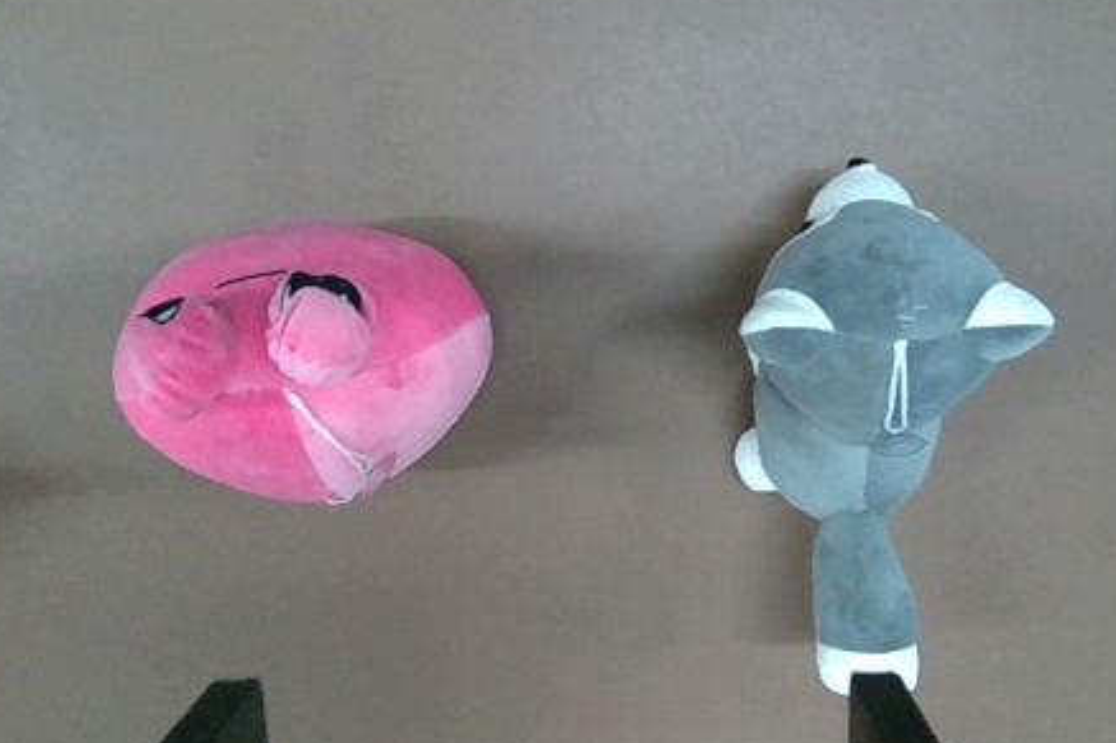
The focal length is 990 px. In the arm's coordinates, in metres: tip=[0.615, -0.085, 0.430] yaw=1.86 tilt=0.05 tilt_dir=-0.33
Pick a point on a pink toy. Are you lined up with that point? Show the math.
Pink toy: at (297, 361)
Spot straight below the gripper: (618, 321)
Offset right in the image ≈ -0.127 m
Offset up in the image ≈ 0.013 m (measured parallel to the ground, though from here the point appears below the landing spot)
Image right, in the arm's axes = (cos(yaw), sin(yaw)) = (cos(1.86), sin(1.86)) = (-0.285, 0.958)
Image up, in the arm's axes = (-sin(yaw), cos(yaw)) = (-0.958, -0.285)
Move = offset right · image right + offset up · image up = -0.127 · (-0.285, 0.958) + 0.013 · (-0.958, -0.285) = (0.024, -0.125) m
New position = tip + move = (0.615, -0.085) + (0.024, -0.125) = (0.639, -0.210) m
Distance to move = √(0.024² + (-0.125)²) = 0.127 m
Lined up (within 0.02 m)? 0.127 ≥ 0.02, so no
